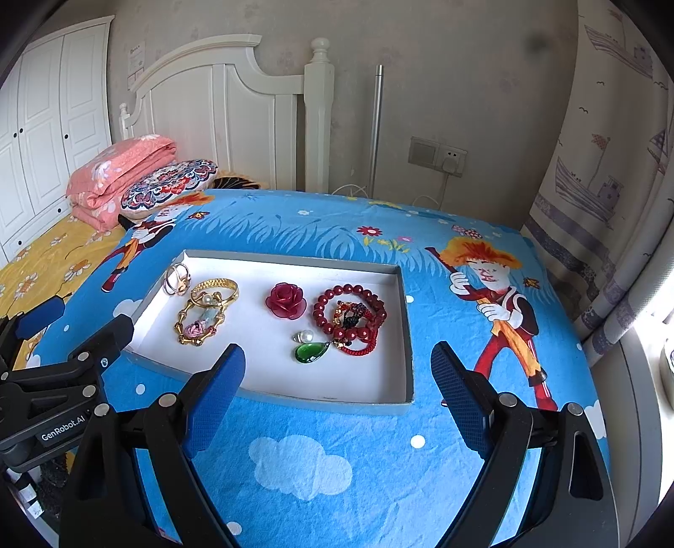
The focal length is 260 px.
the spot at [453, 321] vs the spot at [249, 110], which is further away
the spot at [249, 110]

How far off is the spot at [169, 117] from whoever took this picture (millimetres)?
908 mm

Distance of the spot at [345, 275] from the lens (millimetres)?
315 mm

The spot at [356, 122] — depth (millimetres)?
725 mm

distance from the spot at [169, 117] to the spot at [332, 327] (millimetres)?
1367 mm

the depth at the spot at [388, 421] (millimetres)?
197 mm

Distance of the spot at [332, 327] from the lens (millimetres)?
253 mm

